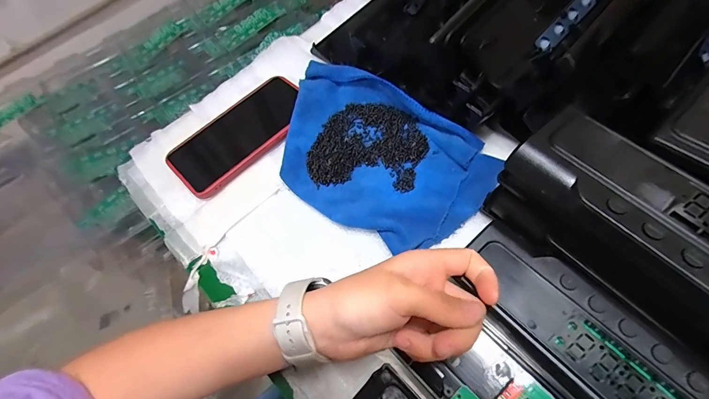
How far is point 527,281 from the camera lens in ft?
0.88

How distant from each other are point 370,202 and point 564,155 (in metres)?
0.16

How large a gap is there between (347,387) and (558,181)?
21.4cm

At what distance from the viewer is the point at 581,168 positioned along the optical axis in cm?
23.0

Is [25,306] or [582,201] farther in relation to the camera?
[25,306]

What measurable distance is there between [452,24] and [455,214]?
0.522 ft

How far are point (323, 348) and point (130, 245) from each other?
1.488 ft

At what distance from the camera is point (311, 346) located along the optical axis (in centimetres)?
23.8

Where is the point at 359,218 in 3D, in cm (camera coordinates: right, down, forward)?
(0.4, 1.7, 33.0)

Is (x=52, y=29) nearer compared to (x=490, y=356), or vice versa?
(x=490, y=356)

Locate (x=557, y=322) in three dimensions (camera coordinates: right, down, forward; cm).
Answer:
(14.0, 8.5, 25.1)

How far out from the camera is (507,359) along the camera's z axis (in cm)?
26.7

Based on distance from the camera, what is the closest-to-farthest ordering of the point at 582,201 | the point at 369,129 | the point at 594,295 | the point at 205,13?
the point at 582,201 < the point at 594,295 < the point at 369,129 < the point at 205,13

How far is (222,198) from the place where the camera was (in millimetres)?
370

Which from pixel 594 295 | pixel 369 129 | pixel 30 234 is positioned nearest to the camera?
pixel 594 295

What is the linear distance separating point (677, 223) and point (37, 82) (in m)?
0.94

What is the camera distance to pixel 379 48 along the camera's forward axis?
37.0 cm

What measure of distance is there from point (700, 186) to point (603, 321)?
0.10 meters

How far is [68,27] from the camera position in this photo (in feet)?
4.04

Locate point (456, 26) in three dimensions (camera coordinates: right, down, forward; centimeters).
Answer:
(8.3, -14.1, 29.5)

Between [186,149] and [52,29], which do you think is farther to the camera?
[52,29]

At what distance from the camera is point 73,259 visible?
1.661ft

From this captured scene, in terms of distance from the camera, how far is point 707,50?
11.26 inches
